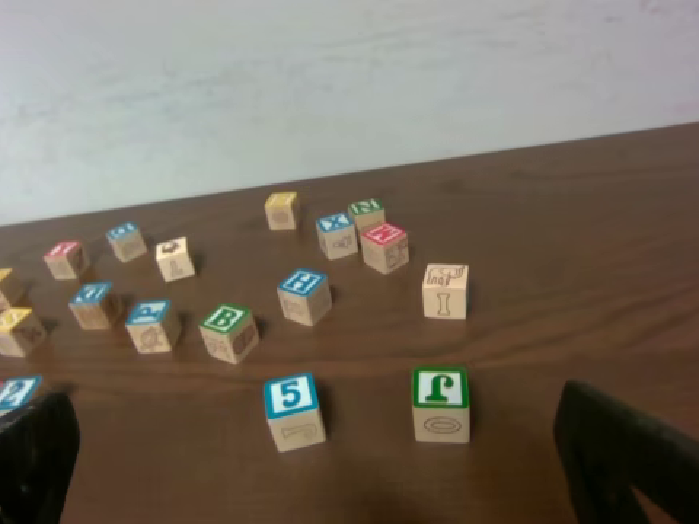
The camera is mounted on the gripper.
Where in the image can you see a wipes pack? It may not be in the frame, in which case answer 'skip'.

skip

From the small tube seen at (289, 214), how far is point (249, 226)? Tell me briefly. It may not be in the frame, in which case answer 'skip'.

skip

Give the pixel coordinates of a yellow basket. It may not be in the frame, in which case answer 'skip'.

skip

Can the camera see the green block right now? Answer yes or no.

yes

